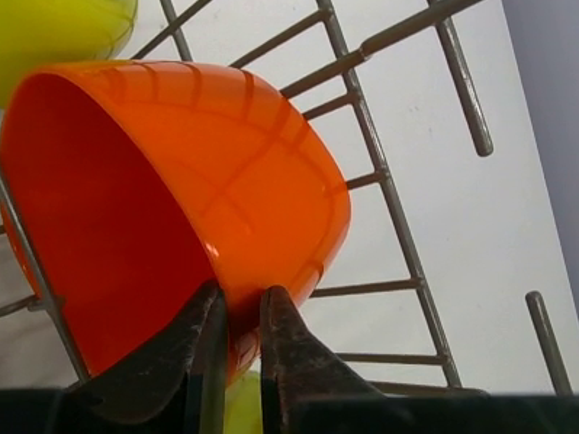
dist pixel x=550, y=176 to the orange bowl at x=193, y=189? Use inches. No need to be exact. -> 26 in
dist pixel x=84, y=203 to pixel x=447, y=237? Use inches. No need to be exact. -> 14 in
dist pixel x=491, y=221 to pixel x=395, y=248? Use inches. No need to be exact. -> 6 in
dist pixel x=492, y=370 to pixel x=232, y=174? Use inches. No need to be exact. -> 18 in
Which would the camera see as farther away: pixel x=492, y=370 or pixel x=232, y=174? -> Pixel x=492, y=370
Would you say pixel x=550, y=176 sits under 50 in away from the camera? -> Yes
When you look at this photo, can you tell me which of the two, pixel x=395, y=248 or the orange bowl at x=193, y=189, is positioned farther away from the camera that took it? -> Pixel x=395, y=248
